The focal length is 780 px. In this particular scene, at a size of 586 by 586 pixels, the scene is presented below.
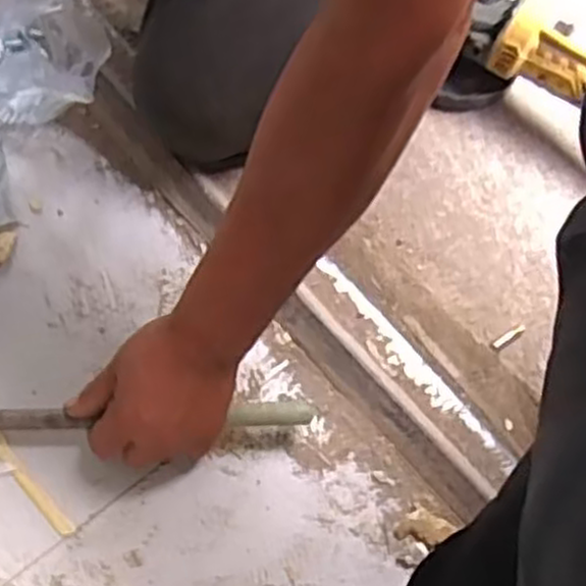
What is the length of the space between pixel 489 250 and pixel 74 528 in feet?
1.476

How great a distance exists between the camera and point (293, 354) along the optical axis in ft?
2.063

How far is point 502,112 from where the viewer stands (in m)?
0.815

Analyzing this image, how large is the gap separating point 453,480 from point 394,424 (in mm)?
61

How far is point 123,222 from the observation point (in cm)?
65.6

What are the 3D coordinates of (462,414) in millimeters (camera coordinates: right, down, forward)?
(133, 99, 633)

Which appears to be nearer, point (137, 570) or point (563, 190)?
point (137, 570)

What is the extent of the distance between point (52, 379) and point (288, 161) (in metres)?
0.293

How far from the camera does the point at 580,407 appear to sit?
320mm

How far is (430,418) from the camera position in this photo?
24.41 inches

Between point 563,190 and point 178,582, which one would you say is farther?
point 563,190

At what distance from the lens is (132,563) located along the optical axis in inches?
21.29

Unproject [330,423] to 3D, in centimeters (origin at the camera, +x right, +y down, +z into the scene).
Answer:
(2.9, 10.3, 60.6)

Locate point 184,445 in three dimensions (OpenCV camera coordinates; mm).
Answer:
(-77, 110, 542)

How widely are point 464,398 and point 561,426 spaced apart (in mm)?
328

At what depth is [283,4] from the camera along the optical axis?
551 millimetres

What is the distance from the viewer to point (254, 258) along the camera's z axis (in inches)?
17.72

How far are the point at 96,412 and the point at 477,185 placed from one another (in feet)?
1.417

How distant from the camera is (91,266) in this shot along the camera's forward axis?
0.634 m

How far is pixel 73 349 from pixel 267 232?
0.242 m
